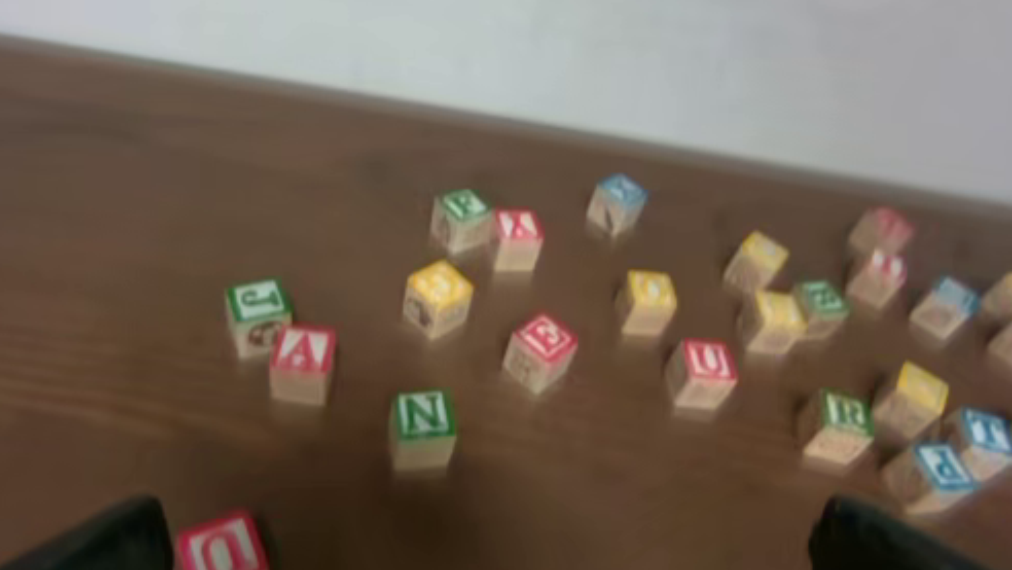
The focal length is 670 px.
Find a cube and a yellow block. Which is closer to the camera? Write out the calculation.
Cube: pixel (221, 550), depth ≈ 27.8 cm
Yellow block: pixel (920, 385), depth ≈ 42.2 cm
Depths: 27.8 < 42.2
Closer: cube
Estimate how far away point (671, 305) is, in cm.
43.1
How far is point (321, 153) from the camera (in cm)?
51.9
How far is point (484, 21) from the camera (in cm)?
54.0
